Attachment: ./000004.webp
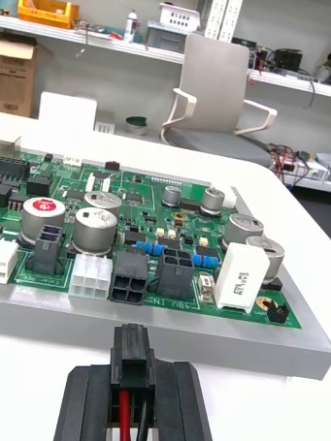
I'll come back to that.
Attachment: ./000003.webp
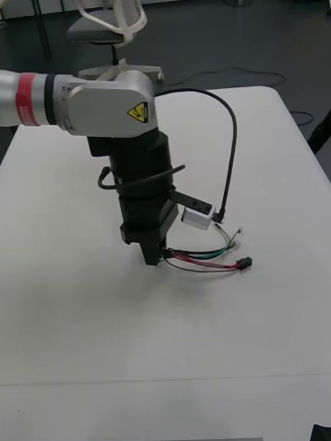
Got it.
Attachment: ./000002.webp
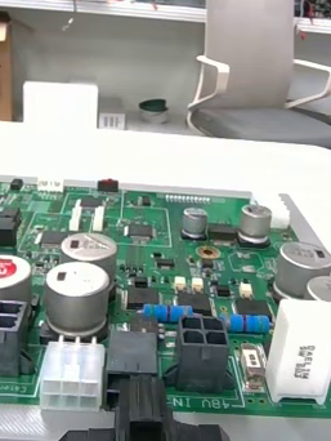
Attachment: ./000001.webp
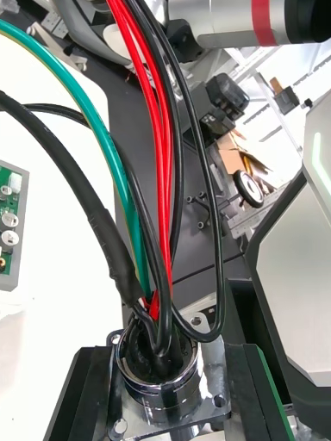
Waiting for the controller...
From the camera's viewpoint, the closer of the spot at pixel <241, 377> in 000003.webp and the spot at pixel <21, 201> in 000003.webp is the spot at pixel <241, 377> in 000003.webp.
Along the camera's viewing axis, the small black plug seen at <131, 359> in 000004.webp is 105 millimeters out.
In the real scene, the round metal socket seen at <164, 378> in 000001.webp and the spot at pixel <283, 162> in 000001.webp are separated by 3604 millimeters, point to point.
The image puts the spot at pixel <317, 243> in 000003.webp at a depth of 671 millimeters.
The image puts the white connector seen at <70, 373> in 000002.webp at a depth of 123 millimeters.
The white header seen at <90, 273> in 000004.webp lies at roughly 143 millimeters from the camera.
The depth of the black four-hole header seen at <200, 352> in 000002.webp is 130 millimeters.
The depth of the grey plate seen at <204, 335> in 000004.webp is 143 millimeters.
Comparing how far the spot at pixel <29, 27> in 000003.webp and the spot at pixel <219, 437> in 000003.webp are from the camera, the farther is the spot at pixel <29, 27> in 000003.webp.
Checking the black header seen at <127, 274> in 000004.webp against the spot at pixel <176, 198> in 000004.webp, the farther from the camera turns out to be the spot at pixel <176, 198> in 000004.webp.
